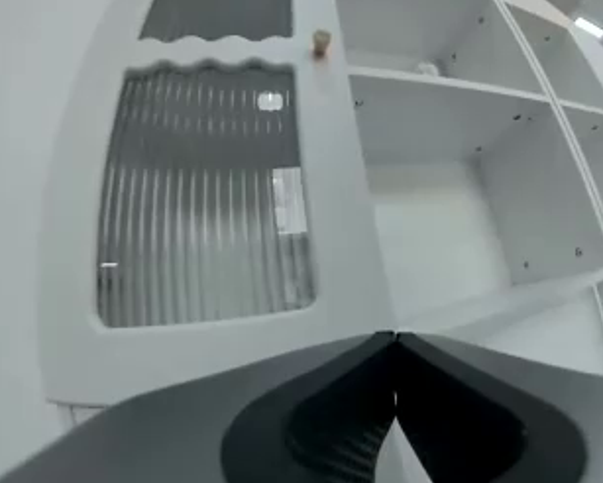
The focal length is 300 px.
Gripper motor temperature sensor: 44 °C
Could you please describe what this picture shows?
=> The picture shows a white cabinet with an open door holding ribbed panels, empty shelves beside it, and dark gripper fingers in the foreground.
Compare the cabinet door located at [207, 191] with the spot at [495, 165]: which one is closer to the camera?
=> cabinet door located at [207, 191]
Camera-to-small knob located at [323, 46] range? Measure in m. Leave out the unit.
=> 0.272
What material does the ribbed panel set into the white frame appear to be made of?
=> It appears to be made of glass or a similar transparent material.
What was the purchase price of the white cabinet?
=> The photo cannot show its price.
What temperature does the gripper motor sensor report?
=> The gripper motor sensor reports a temperature of 44 °C.
